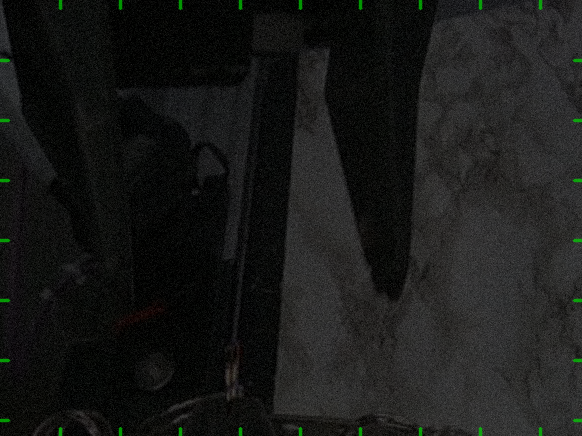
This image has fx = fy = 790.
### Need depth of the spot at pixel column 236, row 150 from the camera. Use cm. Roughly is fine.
around 68 cm

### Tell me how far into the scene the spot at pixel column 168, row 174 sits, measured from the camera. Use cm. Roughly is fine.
around 50 cm

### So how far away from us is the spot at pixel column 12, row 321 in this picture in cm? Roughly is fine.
around 61 cm

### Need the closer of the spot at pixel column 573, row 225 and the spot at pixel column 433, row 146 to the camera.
the spot at pixel column 573, row 225

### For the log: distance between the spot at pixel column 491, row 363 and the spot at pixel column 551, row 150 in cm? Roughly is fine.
around 18 cm

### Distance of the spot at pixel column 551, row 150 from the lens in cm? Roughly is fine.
around 57 cm

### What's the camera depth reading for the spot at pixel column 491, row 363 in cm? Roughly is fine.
around 47 cm

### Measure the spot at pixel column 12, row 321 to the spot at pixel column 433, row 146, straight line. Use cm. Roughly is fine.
around 36 cm

